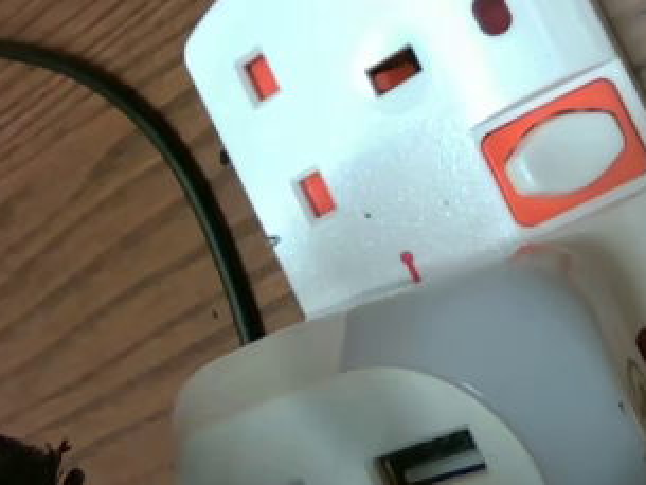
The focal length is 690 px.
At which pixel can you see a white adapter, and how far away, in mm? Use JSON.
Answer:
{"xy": [420, 420], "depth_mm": 77}

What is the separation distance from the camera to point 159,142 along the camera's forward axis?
0.523ft

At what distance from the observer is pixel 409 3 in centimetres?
10.3

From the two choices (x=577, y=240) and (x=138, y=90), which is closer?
(x=577, y=240)

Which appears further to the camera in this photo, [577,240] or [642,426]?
[577,240]

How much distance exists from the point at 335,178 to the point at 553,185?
3.5 cm

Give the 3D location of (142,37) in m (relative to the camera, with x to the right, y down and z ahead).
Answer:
(-0.041, -0.047, 0.160)

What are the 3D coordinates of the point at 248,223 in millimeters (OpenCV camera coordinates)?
(-16, -4, 156)

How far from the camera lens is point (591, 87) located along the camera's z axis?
9.7 cm

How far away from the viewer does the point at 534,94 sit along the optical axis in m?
0.10

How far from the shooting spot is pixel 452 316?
0.08 metres

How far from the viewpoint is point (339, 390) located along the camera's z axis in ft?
0.27

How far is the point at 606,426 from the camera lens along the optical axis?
0.231 feet

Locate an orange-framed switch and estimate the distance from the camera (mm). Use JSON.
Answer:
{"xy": [562, 151], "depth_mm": 98}

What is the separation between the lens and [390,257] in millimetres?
112

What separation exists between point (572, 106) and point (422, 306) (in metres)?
0.04

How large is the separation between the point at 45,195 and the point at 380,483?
13.6 centimetres

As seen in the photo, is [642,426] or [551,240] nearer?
[642,426]

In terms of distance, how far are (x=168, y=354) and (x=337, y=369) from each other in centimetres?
10.2
